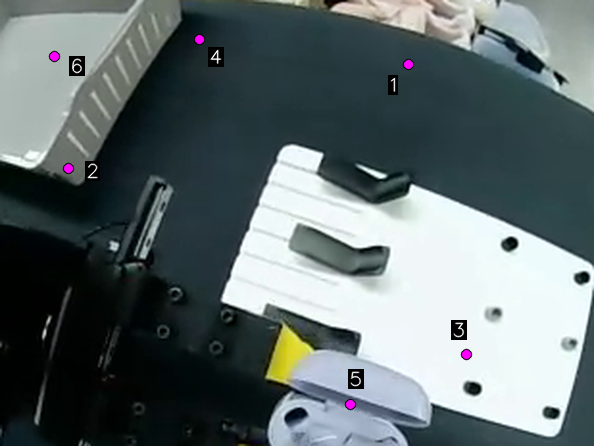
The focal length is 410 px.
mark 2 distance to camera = 12 inches
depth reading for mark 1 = 15 inches
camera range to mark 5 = 5 inches
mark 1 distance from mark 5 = 14 inches
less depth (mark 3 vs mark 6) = mark 3
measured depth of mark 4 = 15 inches
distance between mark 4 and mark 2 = 7 inches
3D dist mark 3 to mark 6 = 21 inches
